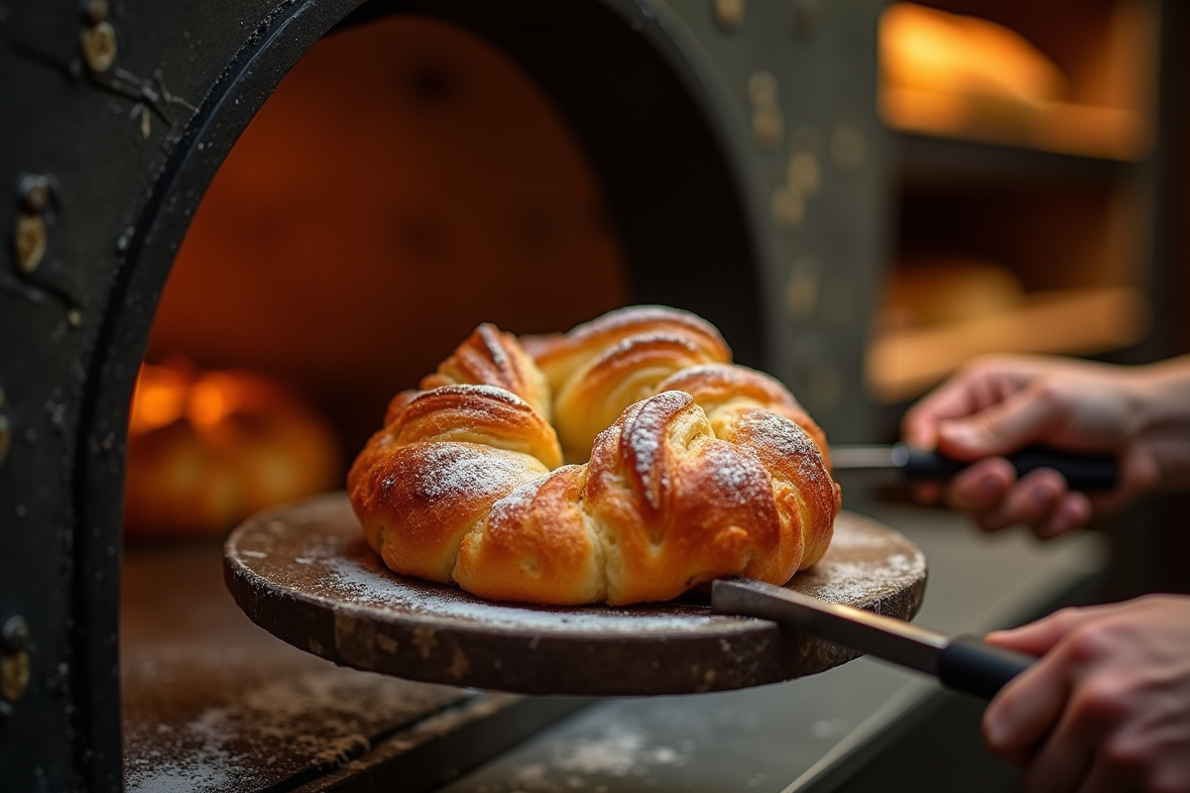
Question: Give the depth of the golden baked pastry at pixel [612, 507] relative to the camera.
A. 225.4 centimetres B. 65.5 centimetres C. 121.5 centimetres
Answer: B

Question: Guess how far the black handle at pixel [1023, 463] is from the lens.
A. 27.2 centimetres B. 97.0 centimetres C. 51.3 centimetres D. 183.2 centimetres
Answer: B

Question: What is the longest measurement of the golden baked pastry at pixel [612, 507]?
A. 18.1 centimetres B. 28.6 centimetres
Answer: A

